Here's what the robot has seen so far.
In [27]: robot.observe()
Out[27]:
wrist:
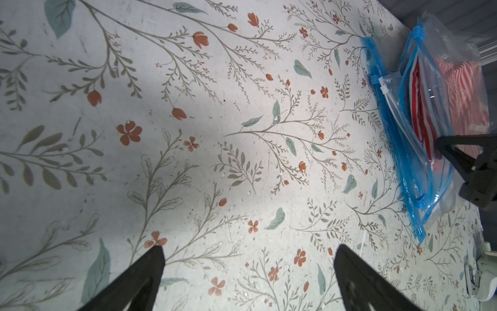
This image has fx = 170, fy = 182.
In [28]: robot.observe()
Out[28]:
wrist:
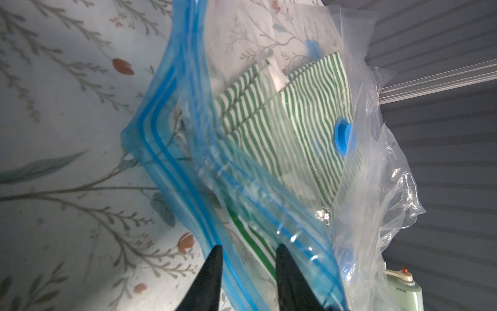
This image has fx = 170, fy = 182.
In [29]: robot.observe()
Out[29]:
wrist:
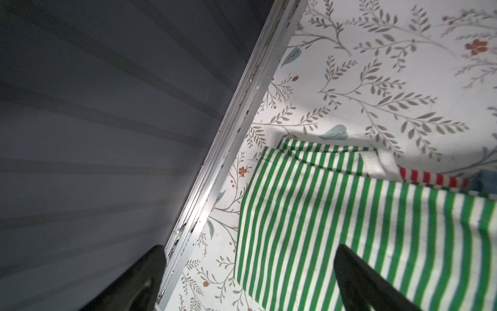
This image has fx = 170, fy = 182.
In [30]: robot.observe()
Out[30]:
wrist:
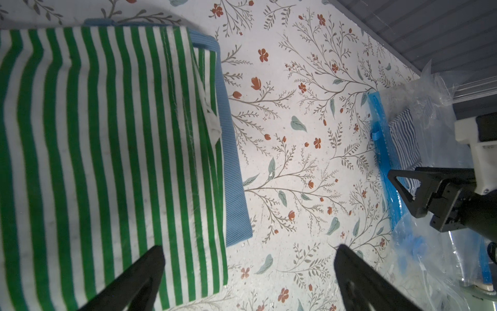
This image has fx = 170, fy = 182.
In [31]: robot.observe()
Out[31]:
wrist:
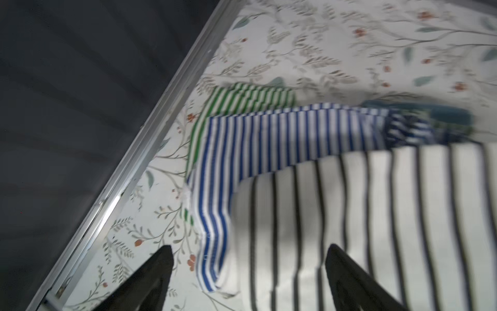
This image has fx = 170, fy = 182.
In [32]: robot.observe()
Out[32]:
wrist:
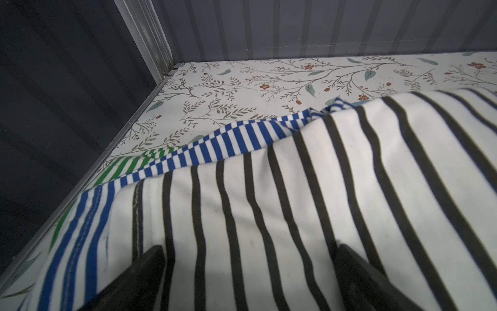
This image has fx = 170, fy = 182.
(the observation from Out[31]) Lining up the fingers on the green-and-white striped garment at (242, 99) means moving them 7 mm left and 47 mm up.
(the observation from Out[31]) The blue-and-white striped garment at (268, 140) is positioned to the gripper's right.
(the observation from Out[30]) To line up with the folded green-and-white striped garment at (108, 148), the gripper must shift left.
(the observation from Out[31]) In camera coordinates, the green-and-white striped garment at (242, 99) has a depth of 224 mm.
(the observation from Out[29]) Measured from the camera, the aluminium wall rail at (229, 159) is 282 mm away.
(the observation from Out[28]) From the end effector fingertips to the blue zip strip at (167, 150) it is 75 mm.
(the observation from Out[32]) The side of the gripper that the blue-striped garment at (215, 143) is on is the left.
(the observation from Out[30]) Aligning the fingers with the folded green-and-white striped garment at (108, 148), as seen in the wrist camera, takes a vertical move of 43 mm up.
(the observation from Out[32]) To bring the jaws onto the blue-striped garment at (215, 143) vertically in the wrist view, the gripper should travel 37 mm up.
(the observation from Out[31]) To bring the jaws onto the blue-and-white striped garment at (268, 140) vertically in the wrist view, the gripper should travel 21 mm up.
